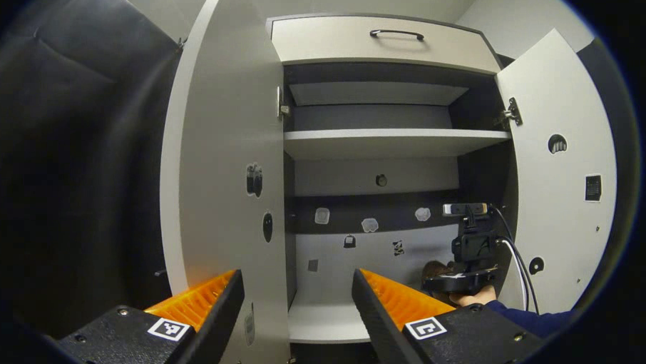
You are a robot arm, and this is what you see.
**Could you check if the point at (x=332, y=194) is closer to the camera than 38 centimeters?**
Nope

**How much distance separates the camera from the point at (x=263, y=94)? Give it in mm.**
270

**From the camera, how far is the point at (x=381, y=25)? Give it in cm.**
35.0

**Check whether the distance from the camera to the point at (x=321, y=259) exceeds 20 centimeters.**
Yep

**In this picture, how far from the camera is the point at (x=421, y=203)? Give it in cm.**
57.4

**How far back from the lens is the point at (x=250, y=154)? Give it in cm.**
22.3

